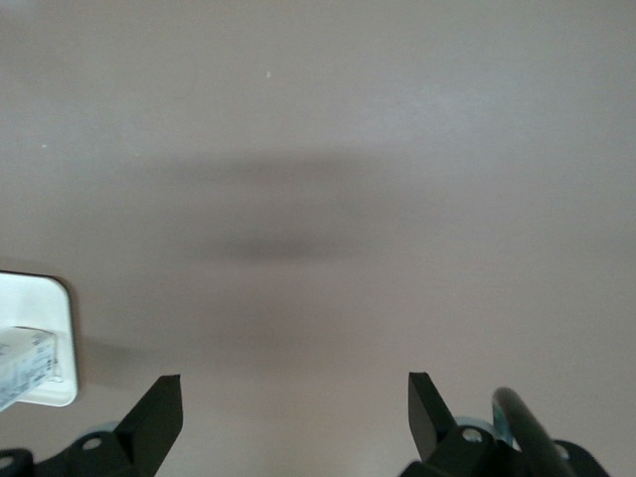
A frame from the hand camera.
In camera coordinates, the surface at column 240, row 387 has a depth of 0.580 m.
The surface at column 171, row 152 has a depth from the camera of 0.504 m.
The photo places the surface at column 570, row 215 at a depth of 0.461 m.
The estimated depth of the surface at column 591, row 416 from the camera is 0.521 m.
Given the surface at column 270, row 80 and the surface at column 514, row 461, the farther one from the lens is the surface at column 270, row 80.
